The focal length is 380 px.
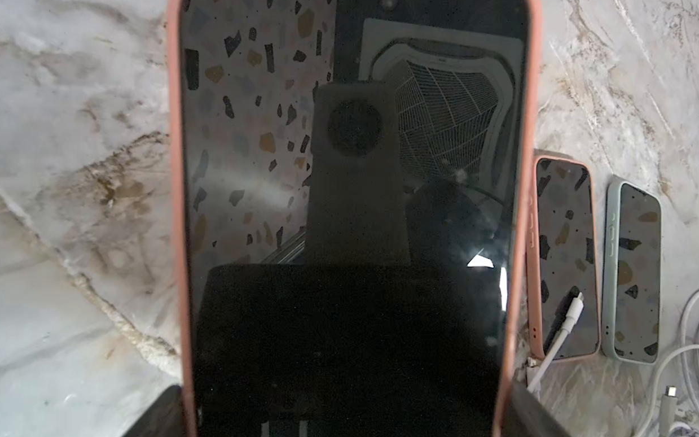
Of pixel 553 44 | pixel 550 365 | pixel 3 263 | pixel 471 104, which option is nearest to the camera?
pixel 471 104

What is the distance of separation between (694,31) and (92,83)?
2.148 feet

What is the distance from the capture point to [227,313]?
7.9 cm

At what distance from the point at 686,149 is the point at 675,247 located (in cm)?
11.5

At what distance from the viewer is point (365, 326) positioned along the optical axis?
0.08 metres

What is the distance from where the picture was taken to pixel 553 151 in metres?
0.33

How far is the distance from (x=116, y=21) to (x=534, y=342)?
327 mm

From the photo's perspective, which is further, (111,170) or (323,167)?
(111,170)

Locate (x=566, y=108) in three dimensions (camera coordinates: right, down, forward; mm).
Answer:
(196, -94, 339)

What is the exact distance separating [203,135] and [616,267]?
0.38 m

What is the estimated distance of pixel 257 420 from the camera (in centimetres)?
8.5

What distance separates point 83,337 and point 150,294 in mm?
30

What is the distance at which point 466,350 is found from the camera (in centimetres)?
8.2

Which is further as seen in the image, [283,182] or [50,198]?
[50,198]

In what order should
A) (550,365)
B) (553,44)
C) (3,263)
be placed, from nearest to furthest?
(3,263) → (550,365) → (553,44)

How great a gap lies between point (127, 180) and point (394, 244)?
0.15m

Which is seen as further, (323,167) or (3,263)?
(3,263)

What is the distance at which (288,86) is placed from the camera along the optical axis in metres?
0.07

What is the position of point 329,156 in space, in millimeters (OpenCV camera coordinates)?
(-4, -12, 74)

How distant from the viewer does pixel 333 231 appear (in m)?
0.08

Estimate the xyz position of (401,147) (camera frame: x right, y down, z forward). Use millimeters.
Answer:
(10, -13, 74)

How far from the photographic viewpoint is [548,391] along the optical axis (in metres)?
0.31

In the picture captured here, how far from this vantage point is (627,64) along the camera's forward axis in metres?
0.39
